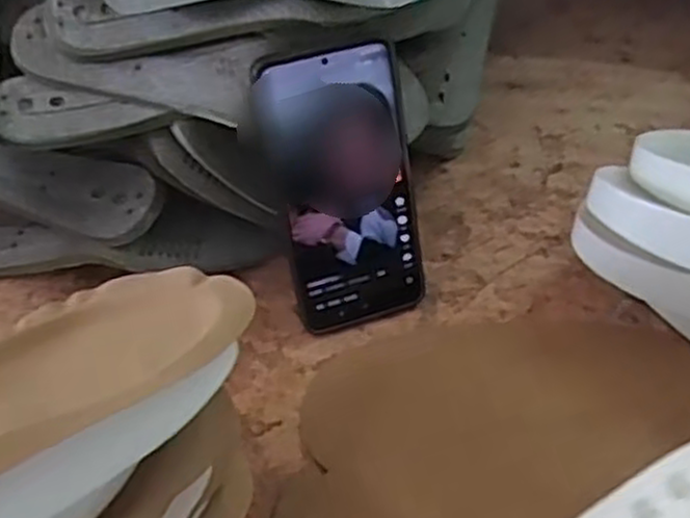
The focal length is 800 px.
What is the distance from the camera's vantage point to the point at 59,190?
0.496 meters

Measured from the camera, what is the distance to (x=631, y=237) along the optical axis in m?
0.428

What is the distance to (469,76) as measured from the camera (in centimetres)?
54.5

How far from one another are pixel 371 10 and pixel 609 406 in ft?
0.797

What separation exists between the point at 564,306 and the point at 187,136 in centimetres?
24.7

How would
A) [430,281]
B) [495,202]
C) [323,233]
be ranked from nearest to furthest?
[323,233], [430,281], [495,202]

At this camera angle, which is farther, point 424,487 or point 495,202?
point 495,202

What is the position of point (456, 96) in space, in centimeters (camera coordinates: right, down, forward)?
(7.5, -10.9, 53.6)

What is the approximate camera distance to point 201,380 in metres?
0.305

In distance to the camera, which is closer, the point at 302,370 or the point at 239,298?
the point at 239,298

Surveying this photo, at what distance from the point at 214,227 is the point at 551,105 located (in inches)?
11.21

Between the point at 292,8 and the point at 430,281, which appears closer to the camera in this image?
the point at 292,8

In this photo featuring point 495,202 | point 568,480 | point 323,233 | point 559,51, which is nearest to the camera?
point 568,480

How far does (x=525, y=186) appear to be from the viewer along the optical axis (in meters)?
0.560

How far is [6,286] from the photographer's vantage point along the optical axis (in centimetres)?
50.9

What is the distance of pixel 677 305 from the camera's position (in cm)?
43.6

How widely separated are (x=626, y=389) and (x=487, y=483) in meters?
0.101

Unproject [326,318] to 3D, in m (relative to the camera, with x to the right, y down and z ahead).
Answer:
(-0.011, 0.035, 0.470)

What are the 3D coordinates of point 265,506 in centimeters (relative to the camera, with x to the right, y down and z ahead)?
(-4.0, 12.5, 40.3)

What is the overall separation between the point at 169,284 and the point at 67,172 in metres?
0.193

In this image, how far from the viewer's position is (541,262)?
0.512 metres

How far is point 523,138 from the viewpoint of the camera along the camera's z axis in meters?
0.594

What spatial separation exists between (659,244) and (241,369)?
24.0 cm
